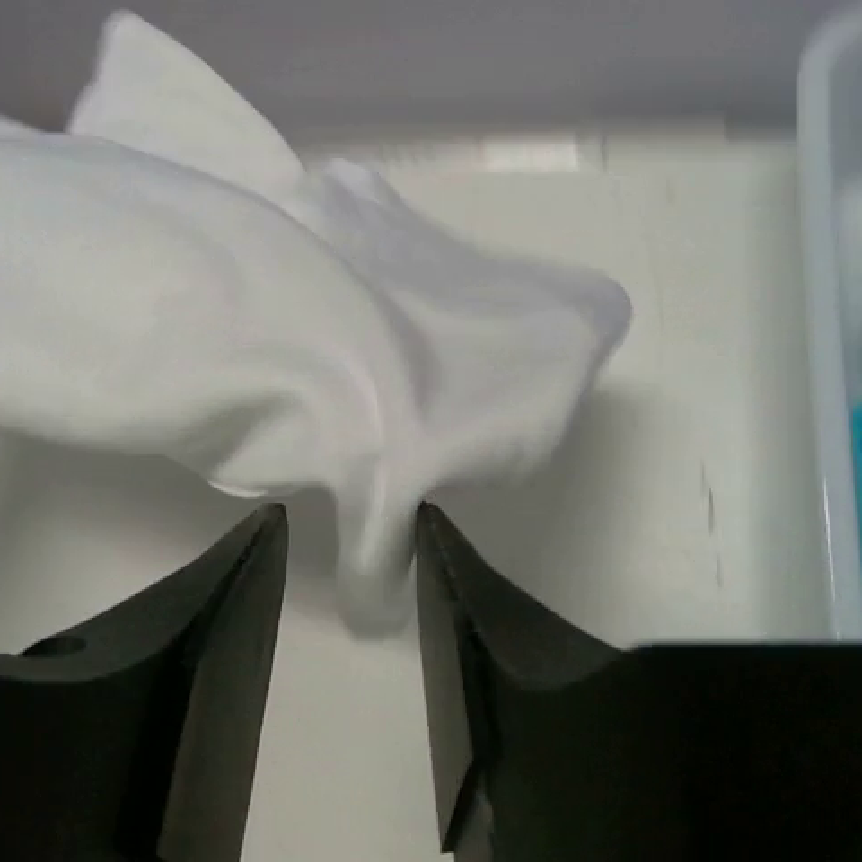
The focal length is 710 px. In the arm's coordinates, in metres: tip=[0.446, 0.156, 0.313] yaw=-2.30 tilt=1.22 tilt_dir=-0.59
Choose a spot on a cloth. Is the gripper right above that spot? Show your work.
Cloth: pixel (137, 282)
Spot straight below the gripper: (538, 614)
Error right in the picture ≈ -0.053 m
Error up in the picture ≈ 0.060 m
Picture right, in the arm's axes = (cos(yaw), sin(yaw)) = (cos(-2.30), sin(-2.30)) = (-0.666, -0.746)
Picture up, in the arm's axes = (-sin(yaw), cos(yaw)) = (0.746, -0.666)
Move = error right × picture right + error up × picture up = -0.053 × (-0.666, -0.746) + 0.060 × (0.746, -0.666) = (0.080, 0.000) m
New position = tip + move = (0.446, 0.156) + (0.080, 0.000) = (0.526, 0.156) m
Length of the move = √(0.080² + 0.000²) = 0.080 m
Lined up (within 0.02 m)? 0.080 ≥ 0.02, so no
